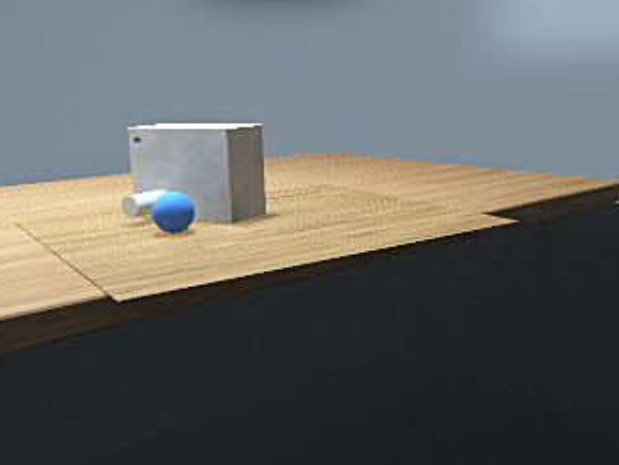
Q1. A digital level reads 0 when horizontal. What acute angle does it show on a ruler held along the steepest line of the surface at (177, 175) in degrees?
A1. 90°

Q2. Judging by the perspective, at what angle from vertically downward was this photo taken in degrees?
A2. 78°

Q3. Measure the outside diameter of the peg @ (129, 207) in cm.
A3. 2.6 centimetres

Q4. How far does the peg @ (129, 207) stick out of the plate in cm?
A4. 5.3 centimetres

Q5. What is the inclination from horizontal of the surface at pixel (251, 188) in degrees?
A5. 90°

